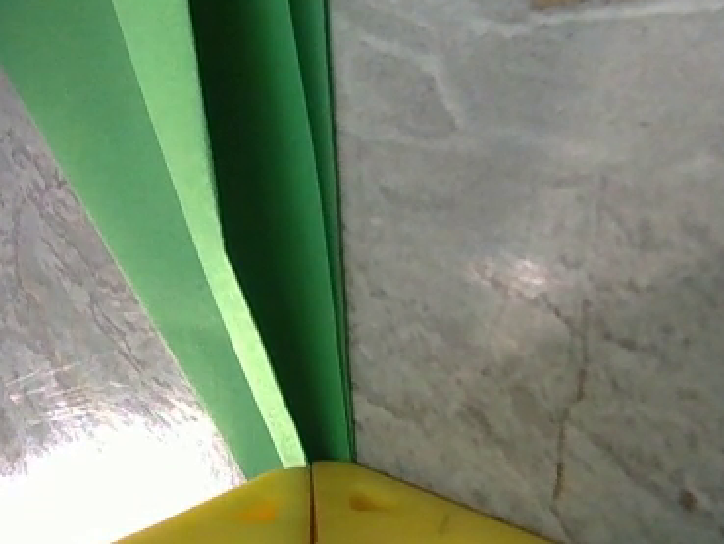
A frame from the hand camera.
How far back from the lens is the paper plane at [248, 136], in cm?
Looks like 8.8cm.
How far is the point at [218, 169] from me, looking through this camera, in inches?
That's 3.7in.
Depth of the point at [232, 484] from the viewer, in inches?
I'd say 4.4in.
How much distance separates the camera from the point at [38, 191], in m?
It's about 0.131m away.
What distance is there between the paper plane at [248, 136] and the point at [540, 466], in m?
About 0.047m, straight-line.
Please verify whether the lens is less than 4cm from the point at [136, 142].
No
